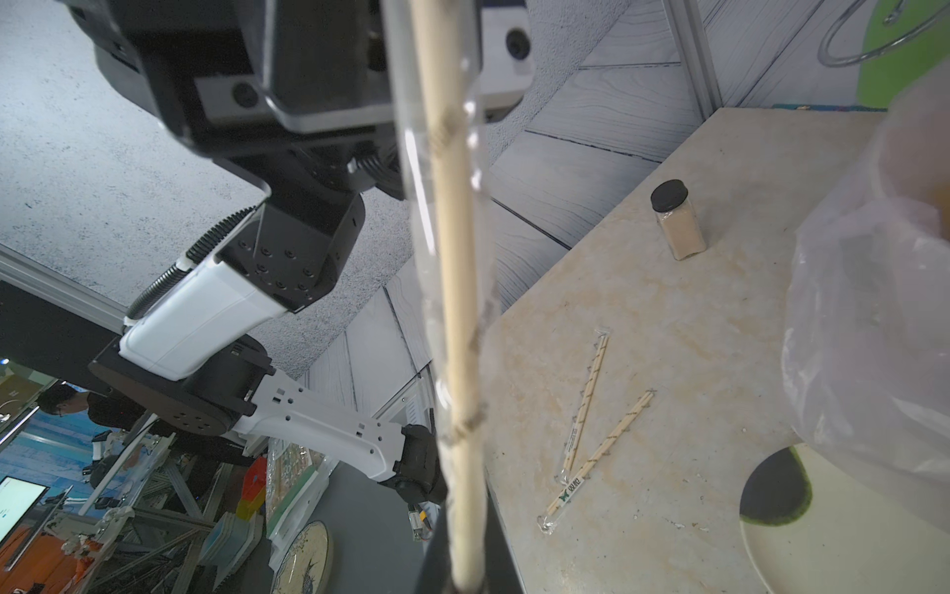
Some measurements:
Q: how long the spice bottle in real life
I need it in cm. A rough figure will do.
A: 11 cm
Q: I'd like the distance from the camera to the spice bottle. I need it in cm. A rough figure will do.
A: 44 cm
